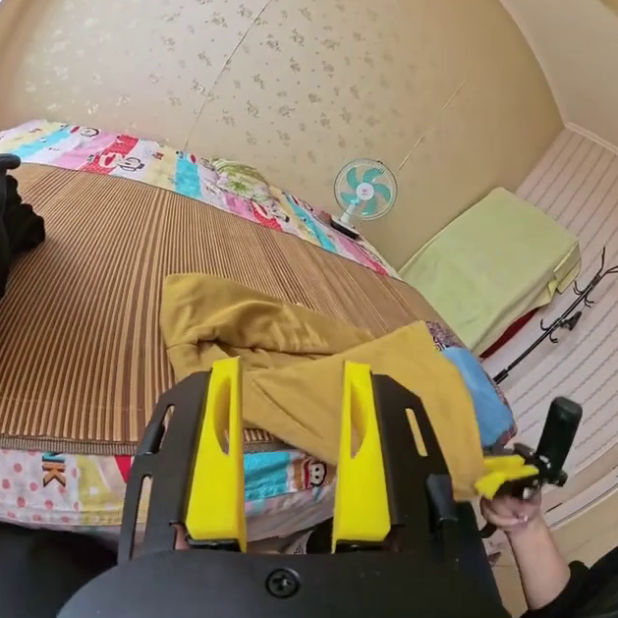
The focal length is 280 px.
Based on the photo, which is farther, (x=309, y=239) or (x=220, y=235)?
(x=309, y=239)

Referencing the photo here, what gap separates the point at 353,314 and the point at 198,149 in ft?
4.456

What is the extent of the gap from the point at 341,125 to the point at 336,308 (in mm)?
1446

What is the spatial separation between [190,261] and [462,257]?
2.328 meters

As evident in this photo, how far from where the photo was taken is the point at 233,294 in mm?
443

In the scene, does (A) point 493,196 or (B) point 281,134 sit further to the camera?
(A) point 493,196

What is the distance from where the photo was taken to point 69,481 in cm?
15.9

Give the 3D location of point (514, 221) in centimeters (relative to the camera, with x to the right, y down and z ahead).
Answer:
(174.7, -83.3, 199.4)

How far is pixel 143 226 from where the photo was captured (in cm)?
57.9

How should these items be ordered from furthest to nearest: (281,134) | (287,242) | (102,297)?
1. (281,134)
2. (287,242)
3. (102,297)

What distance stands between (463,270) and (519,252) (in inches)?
20.09

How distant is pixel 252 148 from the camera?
153.4 cm

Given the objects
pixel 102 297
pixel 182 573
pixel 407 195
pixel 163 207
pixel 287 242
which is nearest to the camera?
pixel 182 573

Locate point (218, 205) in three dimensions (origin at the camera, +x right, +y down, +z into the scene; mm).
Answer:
(-323, -388, 966)

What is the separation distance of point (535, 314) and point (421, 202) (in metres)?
1.392

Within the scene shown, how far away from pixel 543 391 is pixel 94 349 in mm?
2849

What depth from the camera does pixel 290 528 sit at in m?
0.360

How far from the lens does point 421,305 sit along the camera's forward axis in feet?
4.424

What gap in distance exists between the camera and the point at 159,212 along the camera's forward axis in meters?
0.673

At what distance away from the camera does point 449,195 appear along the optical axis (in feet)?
7.232

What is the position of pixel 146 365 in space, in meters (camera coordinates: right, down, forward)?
(-0.203, 0.064, 0.304)

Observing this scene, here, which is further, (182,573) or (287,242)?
(287,242)

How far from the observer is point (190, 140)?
53.64 inches
